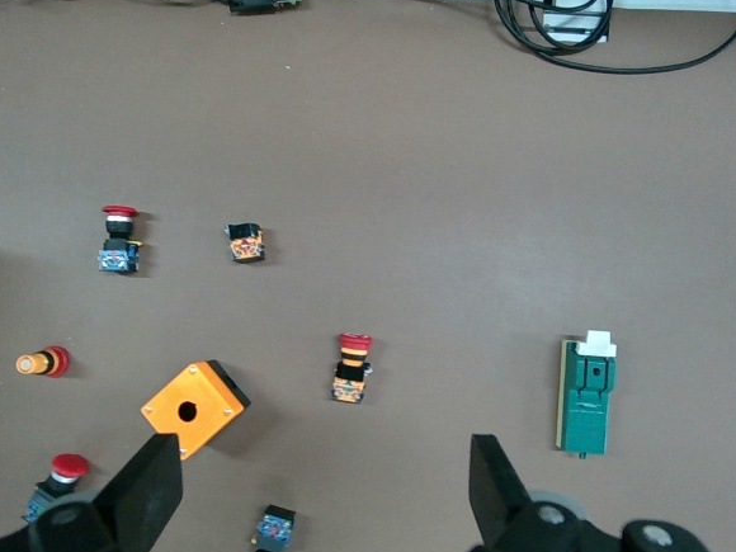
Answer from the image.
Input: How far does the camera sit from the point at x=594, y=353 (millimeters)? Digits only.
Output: 513
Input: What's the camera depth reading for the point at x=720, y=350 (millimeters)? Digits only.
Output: 552
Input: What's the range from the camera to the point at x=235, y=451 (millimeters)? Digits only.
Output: 575
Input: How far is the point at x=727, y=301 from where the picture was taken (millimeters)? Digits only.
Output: 557
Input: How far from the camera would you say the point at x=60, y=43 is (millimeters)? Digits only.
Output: 636
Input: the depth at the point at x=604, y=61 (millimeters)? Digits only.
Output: 589
